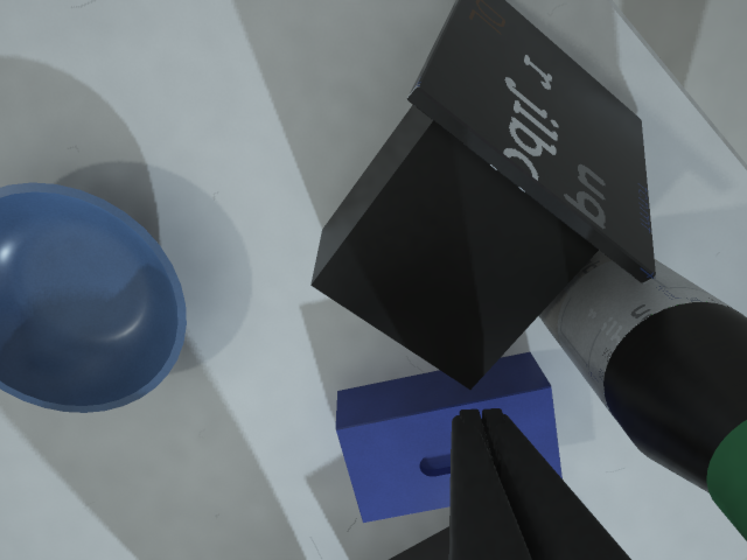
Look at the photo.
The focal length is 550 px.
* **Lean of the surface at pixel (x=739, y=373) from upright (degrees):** 19
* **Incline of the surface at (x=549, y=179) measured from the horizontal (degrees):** 59
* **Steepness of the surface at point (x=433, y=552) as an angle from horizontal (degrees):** 90
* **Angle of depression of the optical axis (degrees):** 69
